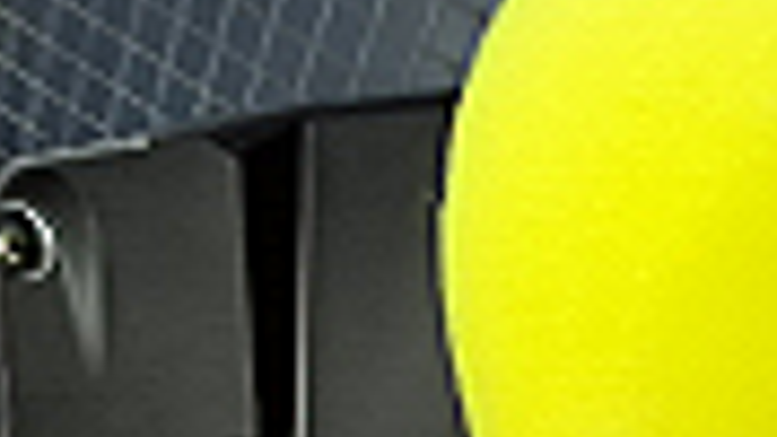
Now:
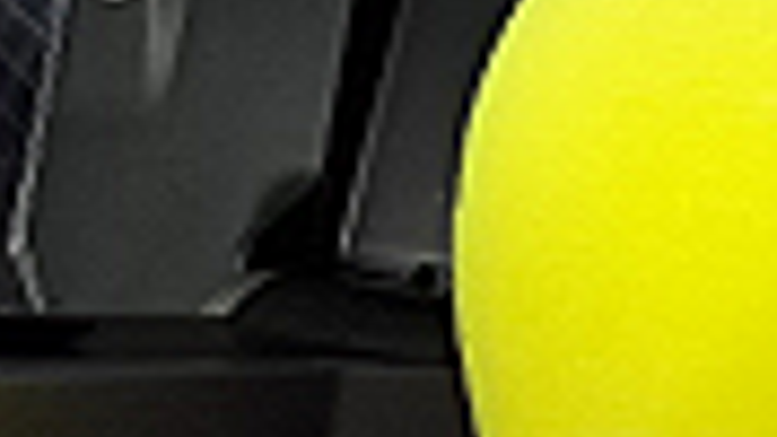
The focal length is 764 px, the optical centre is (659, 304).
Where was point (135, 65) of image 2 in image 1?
[70, 342]
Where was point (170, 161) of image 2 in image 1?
[125, 432]
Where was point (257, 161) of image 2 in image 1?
[200, 429]
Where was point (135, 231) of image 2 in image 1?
out of view
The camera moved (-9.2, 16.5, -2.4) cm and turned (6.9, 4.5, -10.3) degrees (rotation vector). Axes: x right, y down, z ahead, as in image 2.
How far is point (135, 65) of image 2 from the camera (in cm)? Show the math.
In image 1: (70, 342)
Lens distortion: small
Without the rotation = (70, 342) rotated by (-6.9, -4.5, 10.3) degrees = (-41, 320)
Parallax in y = 320 - 65 = 255 px
Pixels from centre = 320 - 304 = 16 px
Depth = (focal length · move down - pixels from centre · move ahead) / parallax = (764 · 16.5 - 16 · (-2.4)) / 255 = (12606 - (-38.4)) / 255 = 12644.4 / 255 = 49.6 cm
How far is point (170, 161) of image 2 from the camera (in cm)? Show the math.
In image 1: (125, 432)
Lens distortion: small
Without the rotation = (125, 432) rotated by (-6.9, -4.5, 10.3) degrees = (-7, 427)
Parallax in y = 427 - 161 = 266 px
Pixels from centre = 427 - 304 = 123 px
Depth = (focal length · move down - pixels from centre · move ahead) / parallax = (764 · 16.5 - 123 · (-2.4)) / 266 = (12606 - (-295.2)) / 266 = 12901.2 / 266 = 48.5 cm
